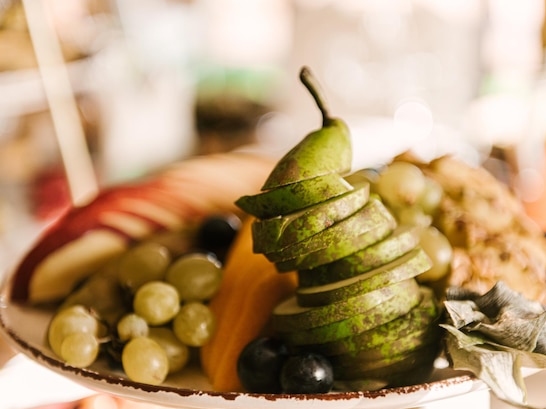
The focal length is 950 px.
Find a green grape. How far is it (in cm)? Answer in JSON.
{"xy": [195, 276], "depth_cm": 45.0}
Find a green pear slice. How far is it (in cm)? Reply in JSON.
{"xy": [332, 311], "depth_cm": 39.6}
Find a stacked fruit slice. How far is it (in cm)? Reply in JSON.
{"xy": [344, 266], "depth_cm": 40.8}
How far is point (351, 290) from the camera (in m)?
0.396
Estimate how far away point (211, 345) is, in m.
0.440
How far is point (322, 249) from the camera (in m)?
0.402
